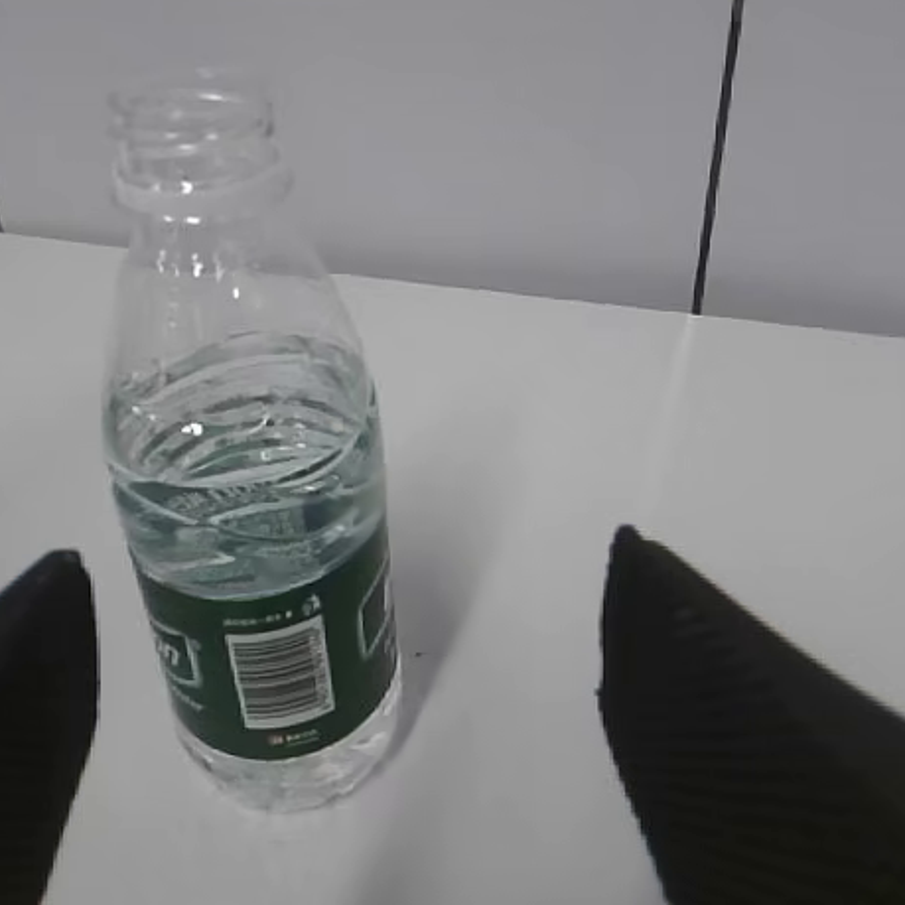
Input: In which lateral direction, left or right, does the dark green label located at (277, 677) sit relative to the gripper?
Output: Left
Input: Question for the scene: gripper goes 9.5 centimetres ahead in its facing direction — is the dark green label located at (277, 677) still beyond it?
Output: No
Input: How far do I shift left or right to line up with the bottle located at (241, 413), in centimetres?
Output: Left 2.0 centimetres
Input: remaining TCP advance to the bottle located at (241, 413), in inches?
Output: 3.1 inches
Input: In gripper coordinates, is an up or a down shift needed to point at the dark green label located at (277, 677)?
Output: Down
